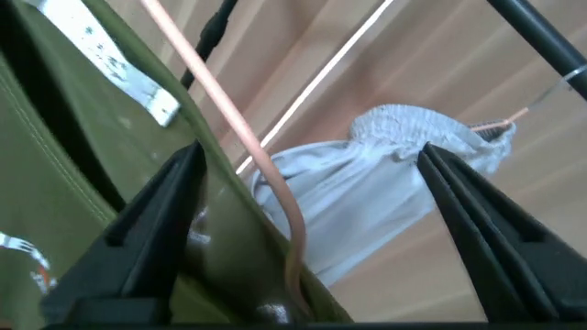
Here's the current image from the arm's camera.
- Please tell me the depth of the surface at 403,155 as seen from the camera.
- Approx. 28.5 centimeters.
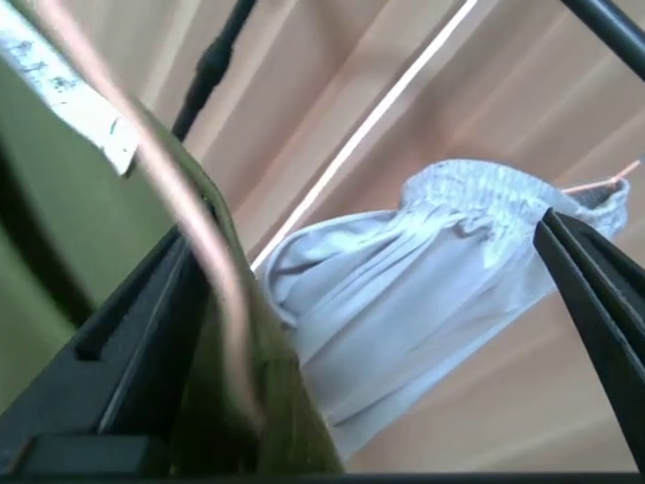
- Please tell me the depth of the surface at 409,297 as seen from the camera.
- Approx. 32.9 centimeters.
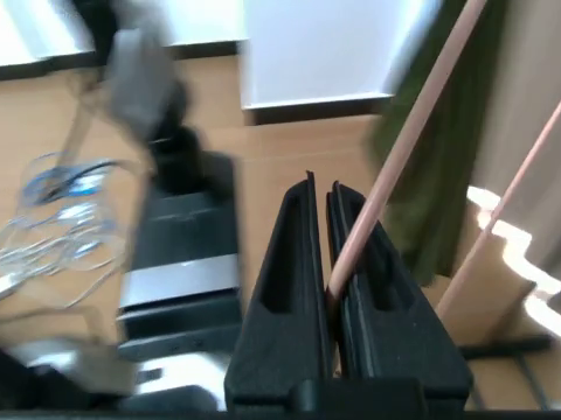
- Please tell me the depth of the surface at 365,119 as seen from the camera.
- Approx. 174.4 centimeters.
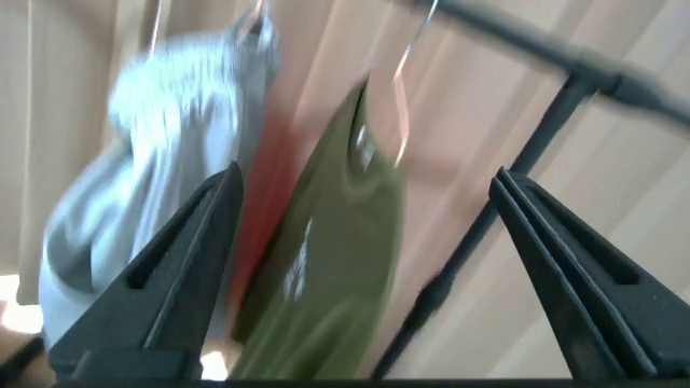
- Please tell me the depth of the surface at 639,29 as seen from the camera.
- Approx. 48.7 centimeters.
